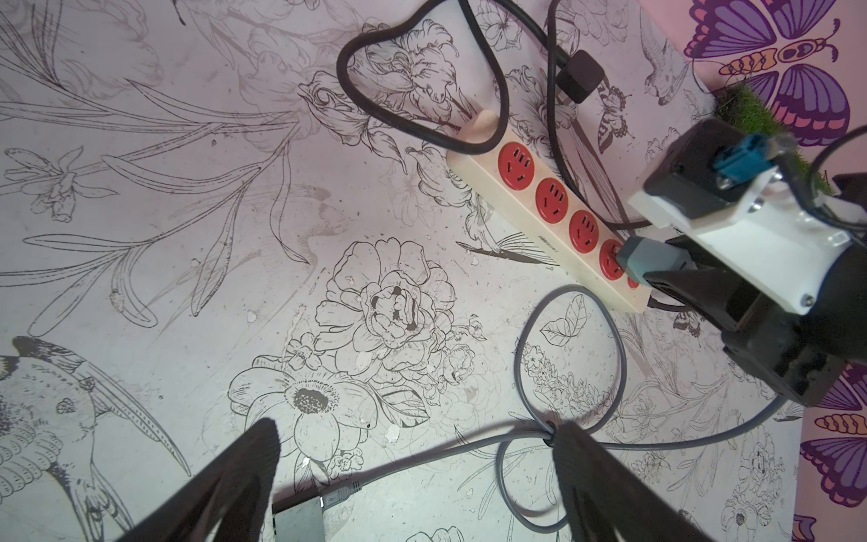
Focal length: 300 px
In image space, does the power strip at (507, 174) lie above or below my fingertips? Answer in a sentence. In the camera image, the power strip at (507, 174) is above the fingertips.
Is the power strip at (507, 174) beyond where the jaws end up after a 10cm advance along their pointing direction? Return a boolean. true
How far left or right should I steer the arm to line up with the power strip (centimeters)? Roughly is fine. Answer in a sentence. Laterally, the power strip lies away from the gripper tips by 7cm right.
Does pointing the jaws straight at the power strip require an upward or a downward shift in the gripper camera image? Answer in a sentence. From the wrist cam's viewpoint, getting the tool on the power strip means going up.
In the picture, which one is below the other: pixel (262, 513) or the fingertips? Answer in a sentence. In the picture, pixel (262, 513) is below the fingertips.
